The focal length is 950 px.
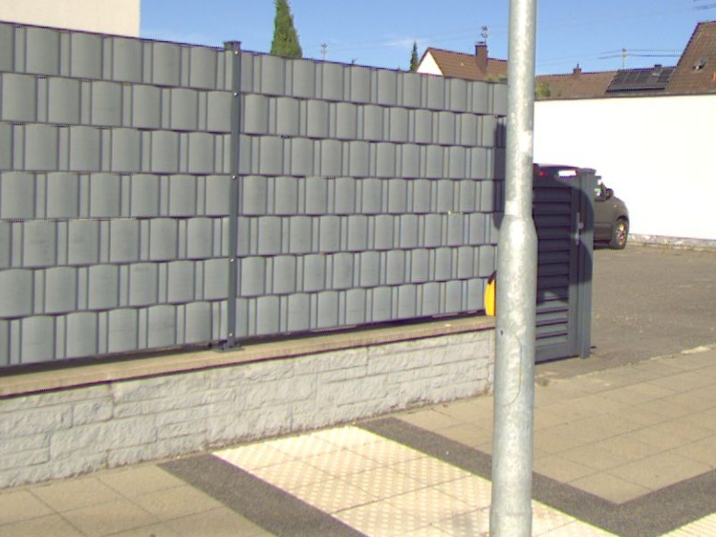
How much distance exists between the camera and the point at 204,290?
15.3 ft

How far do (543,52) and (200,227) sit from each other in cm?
189

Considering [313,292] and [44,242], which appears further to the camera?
[313,292]

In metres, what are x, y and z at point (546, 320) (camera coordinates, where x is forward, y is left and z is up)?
(6.93, -1.37, -0.36)

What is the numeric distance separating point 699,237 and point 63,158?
15.9 metres

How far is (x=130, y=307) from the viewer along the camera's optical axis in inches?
174

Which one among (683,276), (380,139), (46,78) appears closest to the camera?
(46,78)

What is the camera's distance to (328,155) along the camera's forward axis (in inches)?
201

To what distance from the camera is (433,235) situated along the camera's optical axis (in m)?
5.65

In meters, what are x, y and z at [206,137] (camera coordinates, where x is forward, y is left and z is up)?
(4.59, 0.74, 0.62)

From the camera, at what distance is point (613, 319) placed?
8.74 meters

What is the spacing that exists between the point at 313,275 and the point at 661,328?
14.9 ft

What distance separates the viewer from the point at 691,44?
54363mm

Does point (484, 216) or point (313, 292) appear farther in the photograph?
point (484, 216)

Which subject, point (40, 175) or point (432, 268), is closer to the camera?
point (40, 175)

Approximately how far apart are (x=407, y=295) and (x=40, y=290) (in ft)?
7.30

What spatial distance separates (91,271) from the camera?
4288mm

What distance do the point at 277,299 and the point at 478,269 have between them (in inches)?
60.5

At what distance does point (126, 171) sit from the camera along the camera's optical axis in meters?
4.33

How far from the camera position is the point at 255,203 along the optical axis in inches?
190

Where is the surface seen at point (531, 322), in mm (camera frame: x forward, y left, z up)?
(6826, -1252, -363)

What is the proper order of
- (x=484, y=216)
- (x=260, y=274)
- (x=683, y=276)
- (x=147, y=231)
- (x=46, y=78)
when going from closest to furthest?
(x=46, y=78), (x=147, y=231), (x=260, y=274), (x=484, y=216), (x=683, y=276)

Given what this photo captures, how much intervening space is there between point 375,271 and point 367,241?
0.20 metres
